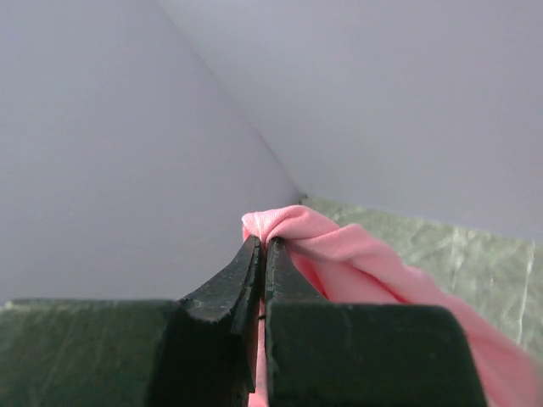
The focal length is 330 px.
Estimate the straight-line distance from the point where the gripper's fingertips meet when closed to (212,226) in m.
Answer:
0.703

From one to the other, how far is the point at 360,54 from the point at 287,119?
271mm

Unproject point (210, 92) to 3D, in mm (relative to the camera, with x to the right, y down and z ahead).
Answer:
(-159, -257, 781)

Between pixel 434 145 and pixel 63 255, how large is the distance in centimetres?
70.1

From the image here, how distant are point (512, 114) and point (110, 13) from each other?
691 millimetres

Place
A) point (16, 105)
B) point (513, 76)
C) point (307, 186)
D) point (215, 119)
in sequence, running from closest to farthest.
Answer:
point (513, 76) → point (16, 105) → point (215, 119) → point (307, 186)

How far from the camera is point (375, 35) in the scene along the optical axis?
44.4cm

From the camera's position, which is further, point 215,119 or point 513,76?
point 215,119

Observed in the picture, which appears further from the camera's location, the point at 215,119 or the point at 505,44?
the point at 215,119

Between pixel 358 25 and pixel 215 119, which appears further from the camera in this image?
pixel 215 119

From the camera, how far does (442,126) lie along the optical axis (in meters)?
0.491

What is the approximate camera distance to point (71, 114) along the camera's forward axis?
24.07 inches

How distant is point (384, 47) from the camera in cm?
44.9

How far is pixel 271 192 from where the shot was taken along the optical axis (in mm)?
935

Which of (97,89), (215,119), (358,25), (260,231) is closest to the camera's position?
(260,231)

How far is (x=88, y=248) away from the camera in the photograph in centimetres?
66.5

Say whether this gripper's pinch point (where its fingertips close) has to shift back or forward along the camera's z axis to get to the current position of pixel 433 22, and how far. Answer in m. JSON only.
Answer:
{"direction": "forward", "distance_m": 0.236}

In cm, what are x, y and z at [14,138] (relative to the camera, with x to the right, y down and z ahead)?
(-44.9, -10.8, 56.2)

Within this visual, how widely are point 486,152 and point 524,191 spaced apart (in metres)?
0.086

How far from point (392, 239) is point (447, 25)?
1.404 feet

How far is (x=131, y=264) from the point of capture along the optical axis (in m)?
0.722

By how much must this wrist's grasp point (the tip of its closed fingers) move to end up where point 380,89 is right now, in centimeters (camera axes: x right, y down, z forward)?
(16.2, -19.1, 36.0)

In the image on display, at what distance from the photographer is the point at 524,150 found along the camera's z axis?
439 mm

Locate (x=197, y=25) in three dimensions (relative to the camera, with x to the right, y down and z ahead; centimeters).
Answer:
(-16.4, -35.7, 66.7)

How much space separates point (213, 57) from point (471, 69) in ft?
1.704

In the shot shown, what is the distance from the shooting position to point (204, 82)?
767 millimetres

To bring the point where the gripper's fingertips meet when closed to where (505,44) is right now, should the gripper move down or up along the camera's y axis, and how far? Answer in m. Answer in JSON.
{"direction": "up", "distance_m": 0.189}
